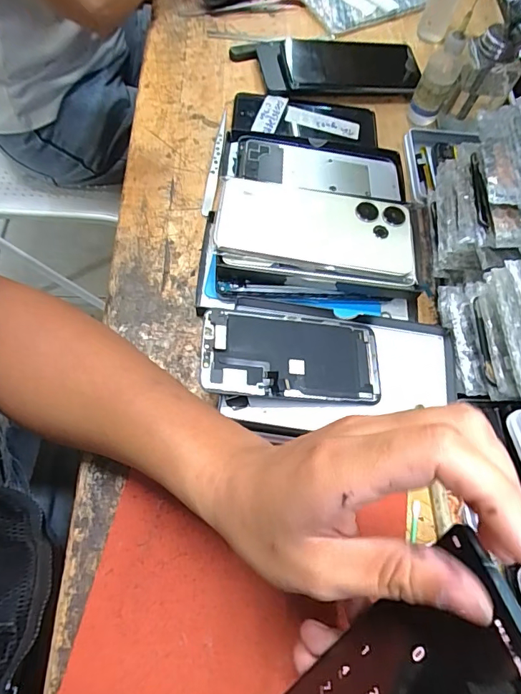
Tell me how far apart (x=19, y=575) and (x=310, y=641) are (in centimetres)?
21.8

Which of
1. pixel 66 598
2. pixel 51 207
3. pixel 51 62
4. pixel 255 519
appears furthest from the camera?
pixel 51 207

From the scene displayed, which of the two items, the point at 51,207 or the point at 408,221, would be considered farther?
the point at 51,207

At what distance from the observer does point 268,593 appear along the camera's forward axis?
0.298 m

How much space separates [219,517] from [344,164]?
0.366m

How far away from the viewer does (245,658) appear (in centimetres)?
28.1

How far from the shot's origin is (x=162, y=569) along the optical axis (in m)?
0.295

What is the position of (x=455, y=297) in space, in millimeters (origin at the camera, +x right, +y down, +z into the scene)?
(154, -39, 352)

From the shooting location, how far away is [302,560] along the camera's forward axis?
0.604 feet

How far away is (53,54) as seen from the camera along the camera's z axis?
0.535m

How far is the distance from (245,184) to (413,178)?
188 millimetres

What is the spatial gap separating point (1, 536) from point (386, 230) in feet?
1.295

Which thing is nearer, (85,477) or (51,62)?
(85,477)

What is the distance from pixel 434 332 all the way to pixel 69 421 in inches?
11.13

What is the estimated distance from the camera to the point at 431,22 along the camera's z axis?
531mm

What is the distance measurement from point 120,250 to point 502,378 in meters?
0.321

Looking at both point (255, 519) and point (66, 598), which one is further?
point (66, 598)

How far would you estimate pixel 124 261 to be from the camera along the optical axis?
39.0 cm

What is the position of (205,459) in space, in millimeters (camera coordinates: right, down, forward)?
(-29, 59, 236)

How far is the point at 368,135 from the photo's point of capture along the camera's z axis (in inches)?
18.29

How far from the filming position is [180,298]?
38.4 cm

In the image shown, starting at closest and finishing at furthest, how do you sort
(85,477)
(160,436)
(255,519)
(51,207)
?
(255,519) → (160,436) → (85,477) → (51,207)

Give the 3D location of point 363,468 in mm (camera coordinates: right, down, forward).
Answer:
(38, 45, 163)
